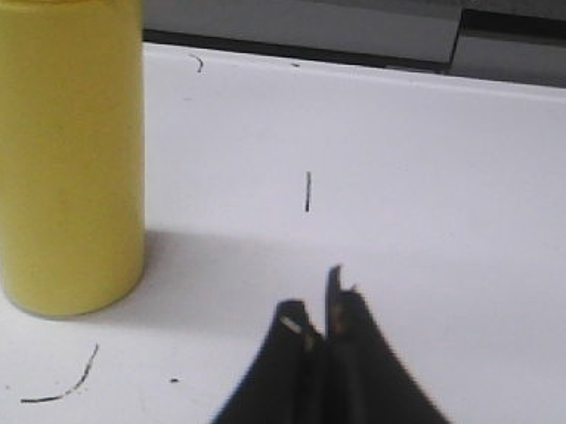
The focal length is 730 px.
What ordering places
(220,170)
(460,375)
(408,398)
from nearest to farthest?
(408,398) → (460,375) → (220,170)

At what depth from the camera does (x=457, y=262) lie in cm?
37.1

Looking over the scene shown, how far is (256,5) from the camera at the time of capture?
520 millimetres

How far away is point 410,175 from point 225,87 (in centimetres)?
14.5

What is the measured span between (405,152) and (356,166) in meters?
0.037

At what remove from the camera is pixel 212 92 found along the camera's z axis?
1.595 feet

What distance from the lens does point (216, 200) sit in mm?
394

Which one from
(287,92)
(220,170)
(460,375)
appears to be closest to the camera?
(460,375)

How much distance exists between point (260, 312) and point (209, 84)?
8.42 inches

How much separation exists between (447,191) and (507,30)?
0.580 feet

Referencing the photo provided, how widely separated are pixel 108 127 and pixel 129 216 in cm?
5.0

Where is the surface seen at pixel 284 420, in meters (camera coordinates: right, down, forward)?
(0.000, 0.022, 0.080)

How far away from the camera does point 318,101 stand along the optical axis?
49.2 centimetres

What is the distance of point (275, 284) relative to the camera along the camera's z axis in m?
0.346

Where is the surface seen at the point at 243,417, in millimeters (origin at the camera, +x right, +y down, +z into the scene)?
(-4, 22, 81)

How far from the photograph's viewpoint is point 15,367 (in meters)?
0.296

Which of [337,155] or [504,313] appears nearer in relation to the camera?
[504,313]

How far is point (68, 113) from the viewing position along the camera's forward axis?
0.255m

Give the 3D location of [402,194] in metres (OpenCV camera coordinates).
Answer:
(0.069, -0.010, 0.415)

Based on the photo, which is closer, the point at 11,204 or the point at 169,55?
the point at 11,204

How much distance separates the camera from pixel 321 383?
9.3 centimetres

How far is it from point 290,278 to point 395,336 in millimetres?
57

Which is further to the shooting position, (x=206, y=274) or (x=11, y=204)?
(x=206, y=274)
